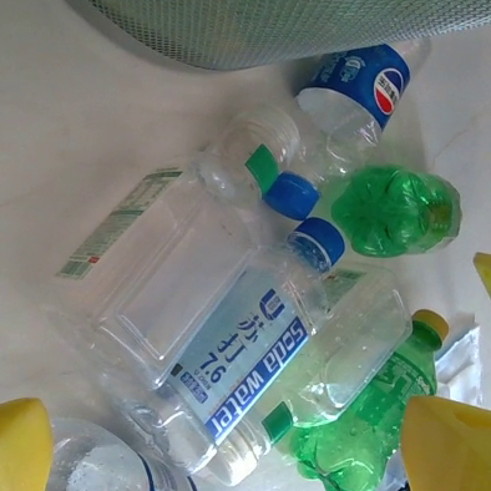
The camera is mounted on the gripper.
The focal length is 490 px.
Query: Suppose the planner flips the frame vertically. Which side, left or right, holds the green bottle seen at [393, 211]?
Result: right
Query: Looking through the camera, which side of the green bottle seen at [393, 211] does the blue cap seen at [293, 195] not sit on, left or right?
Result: right
